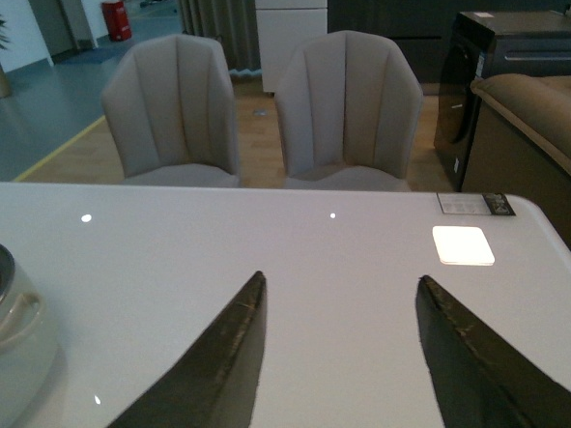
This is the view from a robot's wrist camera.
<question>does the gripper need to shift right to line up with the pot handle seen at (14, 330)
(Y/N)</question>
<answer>N</answer>
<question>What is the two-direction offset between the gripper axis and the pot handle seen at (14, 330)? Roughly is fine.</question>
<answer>left by 12 in, then down by 9 in</answer>
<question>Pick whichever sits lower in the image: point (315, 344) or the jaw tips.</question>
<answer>point (315, 344)</answer>
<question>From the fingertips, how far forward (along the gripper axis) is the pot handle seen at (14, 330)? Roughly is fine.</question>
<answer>roughly 7 in</answer>
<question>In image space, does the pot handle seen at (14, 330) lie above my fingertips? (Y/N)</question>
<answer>N</answer>
